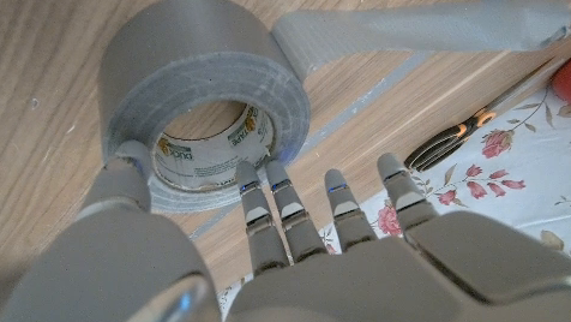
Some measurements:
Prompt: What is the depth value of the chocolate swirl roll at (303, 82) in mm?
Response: not found

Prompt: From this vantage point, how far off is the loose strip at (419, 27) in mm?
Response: 235 mm

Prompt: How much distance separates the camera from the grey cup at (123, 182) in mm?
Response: grey cup not found

